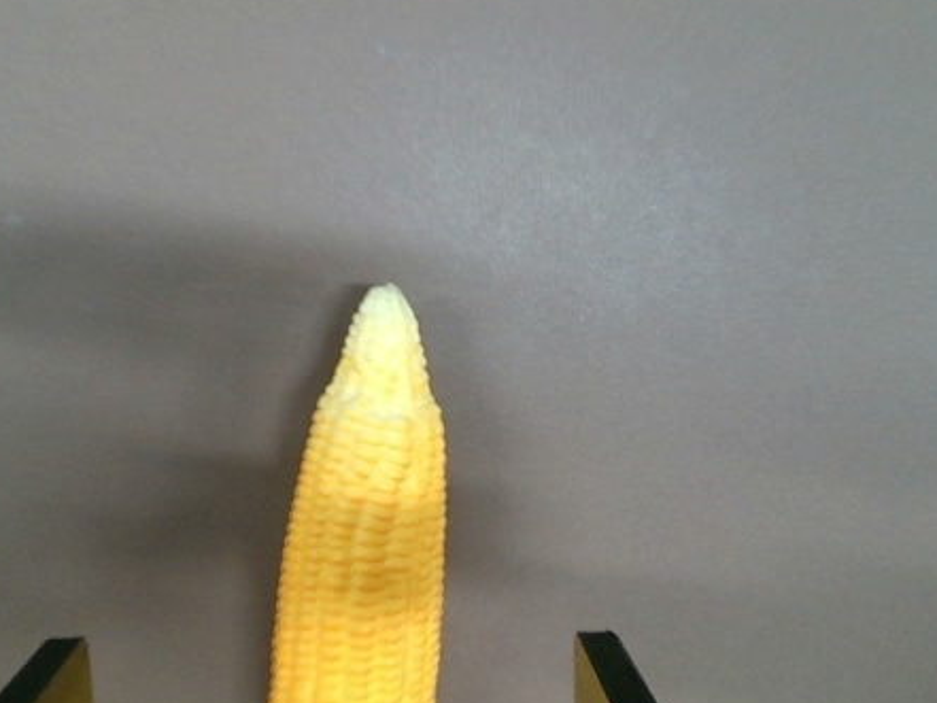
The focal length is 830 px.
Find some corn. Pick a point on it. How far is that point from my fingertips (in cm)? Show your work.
Where the fingertips would meet: pixel (335, 644), depth ≈ 16.4 cm
Corn: pixel (358, 602), depth ≈ 20.2 cm
Forward = object depth − fingertip depth = 20.2 − 16.4 = 3.8 cm
Right of the fingertips ≈ 0.3 cm
Down from the fingertips ≈ 0.4 cm
Straight-line distance = √(forward² + right² + down²) = √(3.8² + 0.3² + 0.4²) = 3.8 cm
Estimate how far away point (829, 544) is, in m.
0.250
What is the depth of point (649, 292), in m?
0.239
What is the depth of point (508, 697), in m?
0.257
